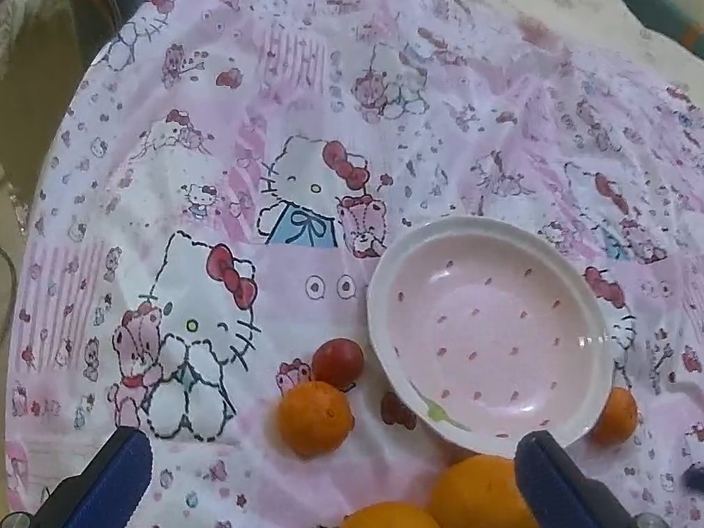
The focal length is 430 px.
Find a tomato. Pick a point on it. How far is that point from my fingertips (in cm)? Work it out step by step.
Where the fingertips would meet: pixel (331, 421), depth: about 13.1 cm
Tomato: pixel (338, 360), depth: about 25.9 cm
Ahead = object depth - fingertip depth = 25.9 - 13.1 = 12.8 cm
Right of the fingertips: about 0.4 cm
Down from the fingertips: about -0.4 cm
Straight-line distance = sqrt(ahead^2 + right^2 + down^2) = sqrt(12.8^2 + 0.4^2 + (-0.4)^2) = 12.8 cm
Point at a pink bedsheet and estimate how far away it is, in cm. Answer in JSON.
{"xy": [288, 109], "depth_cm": 39.9}
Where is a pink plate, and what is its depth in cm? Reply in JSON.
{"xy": [490, 338], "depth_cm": 31.4}
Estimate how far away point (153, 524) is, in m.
0.196
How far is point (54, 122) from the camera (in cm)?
60.8
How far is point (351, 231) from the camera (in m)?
0.338
